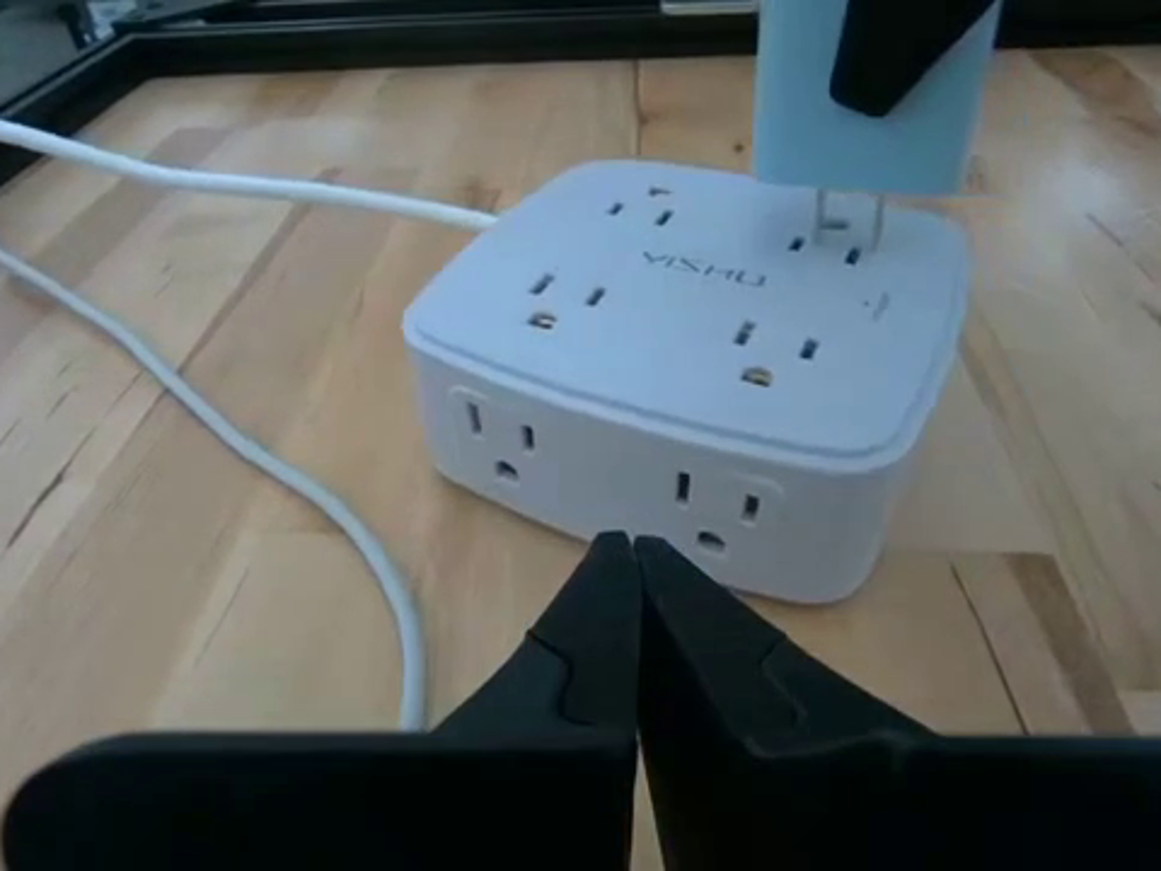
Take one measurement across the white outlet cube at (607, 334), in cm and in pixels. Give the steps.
Physical size ≈ 10.3 cm
Edge pixels: (428, 281), (925, 428)
Size in pixels = sqrt((925 - 428)^2 + (428 - 281)^2) = 518 px
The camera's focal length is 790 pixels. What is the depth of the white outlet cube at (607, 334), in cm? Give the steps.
Depth = focal length * physical size / size in pixels = 790 * 10.3 / 518 = 15.7 cm
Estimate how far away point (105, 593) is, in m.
0.170
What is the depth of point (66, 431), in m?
0.212
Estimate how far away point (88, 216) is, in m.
0.309
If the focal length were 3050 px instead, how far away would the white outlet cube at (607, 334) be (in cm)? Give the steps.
Depth = focal length * physical size / size in pixels = 3050 * 10.3 / 518 = 60.6 cm
